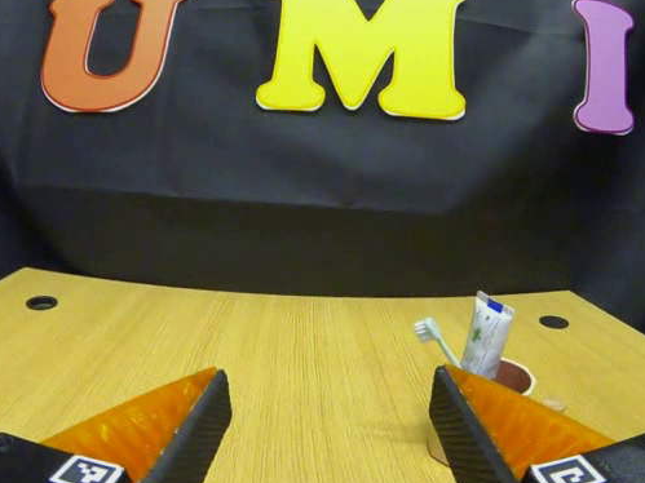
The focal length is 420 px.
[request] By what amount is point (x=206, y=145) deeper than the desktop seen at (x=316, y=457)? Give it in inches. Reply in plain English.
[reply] About 10.5 in.
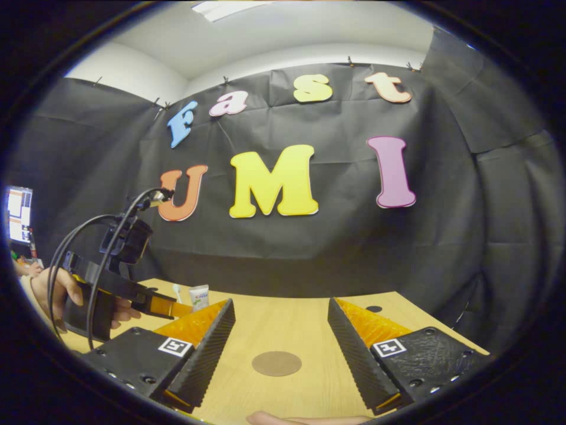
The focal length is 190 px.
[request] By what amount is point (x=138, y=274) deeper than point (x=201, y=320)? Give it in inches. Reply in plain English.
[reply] About 26.7 in.
